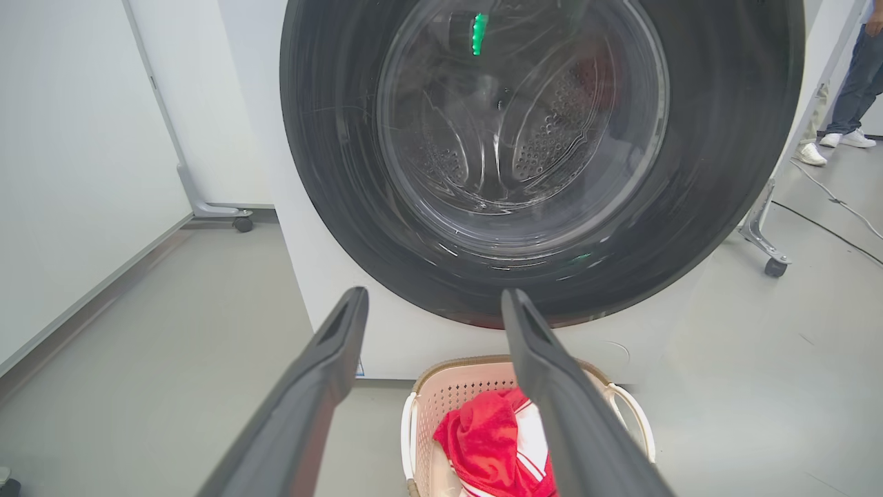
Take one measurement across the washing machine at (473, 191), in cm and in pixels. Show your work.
Actual size ≈ 47.0 cm
Opposite edges: (272, 191), (759, 191)
Size in the image = 759 - 272 = 487 px
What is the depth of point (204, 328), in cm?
63.1
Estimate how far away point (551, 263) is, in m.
0.377
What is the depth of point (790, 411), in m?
0.514
